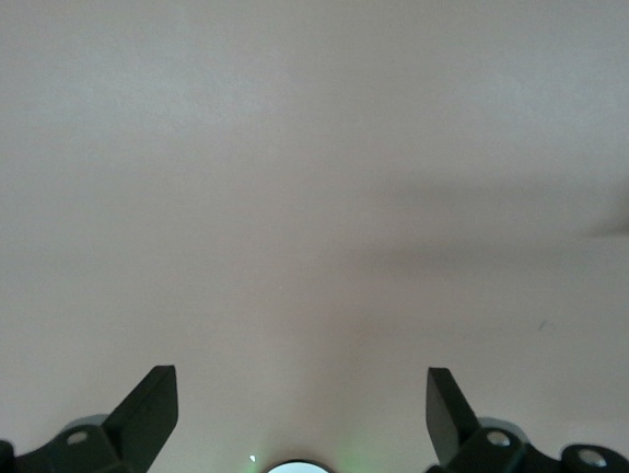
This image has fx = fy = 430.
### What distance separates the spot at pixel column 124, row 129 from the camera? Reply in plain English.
0.580 m or so.

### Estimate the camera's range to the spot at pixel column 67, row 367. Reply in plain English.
It's roughly 0.667 m from the lens.

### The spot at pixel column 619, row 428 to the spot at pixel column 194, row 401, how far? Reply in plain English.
Straight line: 0.709 m.

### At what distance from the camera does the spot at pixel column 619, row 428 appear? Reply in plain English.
It's 0.696 m away.

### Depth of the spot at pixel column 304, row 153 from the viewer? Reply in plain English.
It's 0.589 m away.

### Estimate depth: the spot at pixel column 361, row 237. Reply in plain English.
Estimated at 0.618 m.

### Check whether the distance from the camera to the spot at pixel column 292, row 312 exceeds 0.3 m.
Yes

